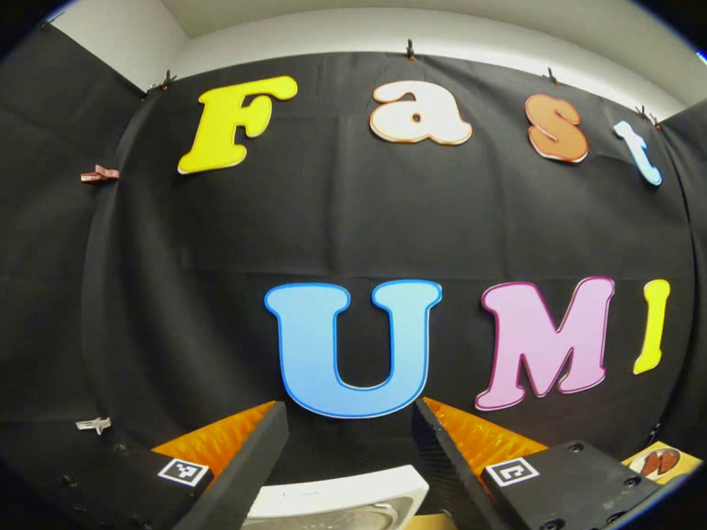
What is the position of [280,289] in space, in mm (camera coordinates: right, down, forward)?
(-134, 50, 519)

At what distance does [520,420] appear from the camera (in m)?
0.45

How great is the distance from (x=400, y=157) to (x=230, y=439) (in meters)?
0.60

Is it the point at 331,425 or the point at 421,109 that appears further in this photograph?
the point at 421,109

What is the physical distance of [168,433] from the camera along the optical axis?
46.6 centimetres

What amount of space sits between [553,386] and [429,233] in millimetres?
463

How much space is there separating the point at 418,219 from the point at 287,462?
24.42 inches

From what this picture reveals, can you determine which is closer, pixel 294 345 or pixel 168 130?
pixel 294 345

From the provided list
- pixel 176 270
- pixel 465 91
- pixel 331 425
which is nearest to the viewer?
pixel 331 425

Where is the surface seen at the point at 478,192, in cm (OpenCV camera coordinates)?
(25.9, -17.0, 54.5)

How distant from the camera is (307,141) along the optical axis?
22.53 inches

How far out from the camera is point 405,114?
1.902 ft

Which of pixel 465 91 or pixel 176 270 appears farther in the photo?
pixel 465 91

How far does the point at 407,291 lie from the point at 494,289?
0.17m

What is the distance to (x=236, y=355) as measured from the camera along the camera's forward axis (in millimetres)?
503

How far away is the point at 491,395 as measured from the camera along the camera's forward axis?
0.47 meters

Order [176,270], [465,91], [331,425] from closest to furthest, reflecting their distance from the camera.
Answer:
[331,425]
[176,270]
[465,91]

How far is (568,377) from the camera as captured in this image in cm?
45.7

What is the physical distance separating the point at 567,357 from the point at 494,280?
26.5cm

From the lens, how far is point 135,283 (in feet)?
1.71

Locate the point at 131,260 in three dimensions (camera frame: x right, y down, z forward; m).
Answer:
(-0.509, -0.013, 0.529)

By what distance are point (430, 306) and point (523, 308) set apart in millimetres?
193

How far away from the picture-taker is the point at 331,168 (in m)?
0.56
